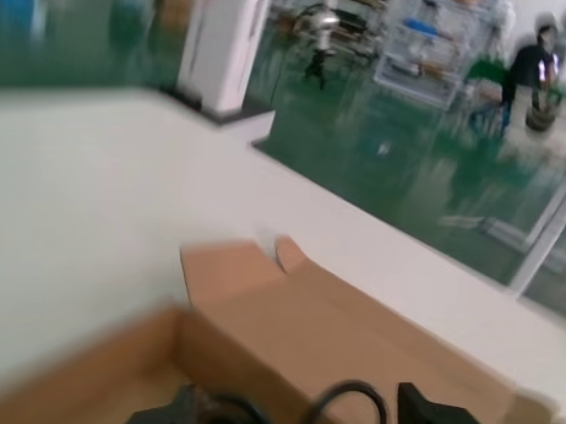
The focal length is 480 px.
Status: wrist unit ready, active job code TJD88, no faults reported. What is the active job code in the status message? The active job code is TJD88.
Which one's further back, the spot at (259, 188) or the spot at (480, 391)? spot at (259, 188)
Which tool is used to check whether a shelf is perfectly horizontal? A spirit level
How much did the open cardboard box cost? The photo can't show what the box cost.
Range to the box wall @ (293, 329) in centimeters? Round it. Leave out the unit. 39
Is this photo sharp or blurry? Blurry
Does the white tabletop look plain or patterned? Plain
